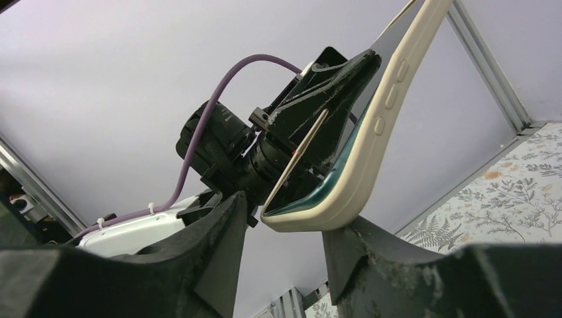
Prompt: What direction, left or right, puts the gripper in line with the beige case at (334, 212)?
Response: Confirmed: right.

